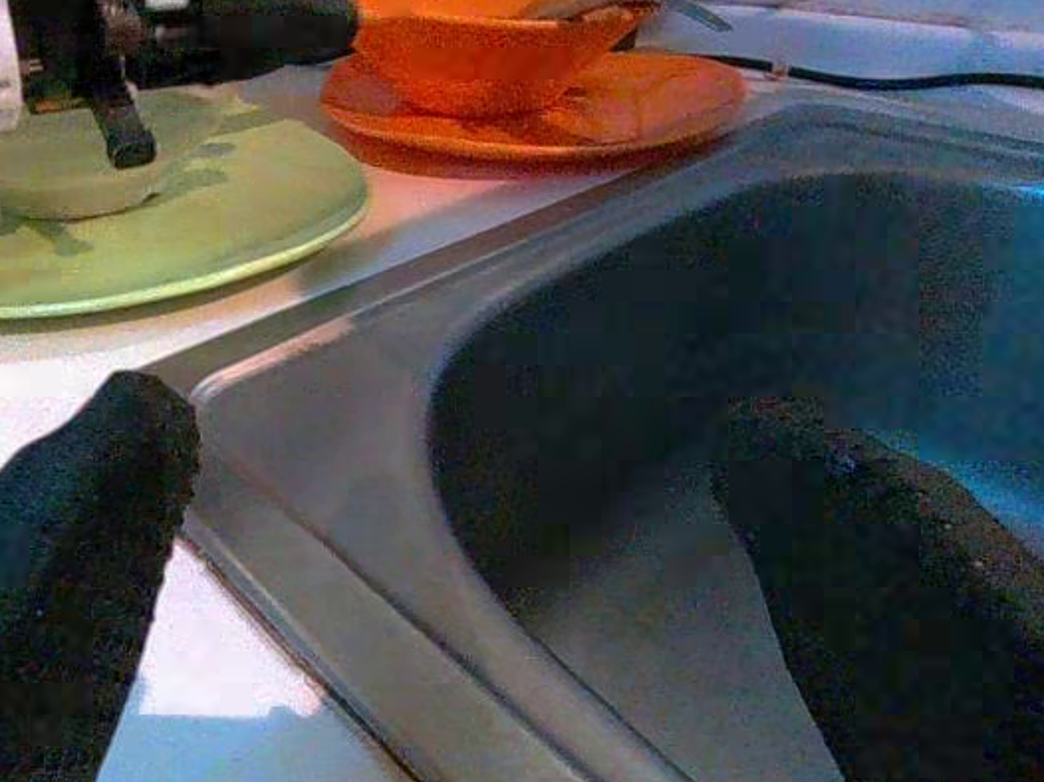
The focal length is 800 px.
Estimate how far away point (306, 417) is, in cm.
21.0
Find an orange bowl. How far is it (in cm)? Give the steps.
Position in the image: (443, 36)
Edge pixels: (366, 57), (641, 18)
Size in pixels = √((641 - 366)² + (57 - 18)²) = 278 px
True size ≈ 13.1 cm
Depth = focal length · true size / size in pixels = 800 · 13.1 / 278 = 37.7 cm
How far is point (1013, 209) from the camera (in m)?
0.344
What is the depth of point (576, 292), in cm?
29.4
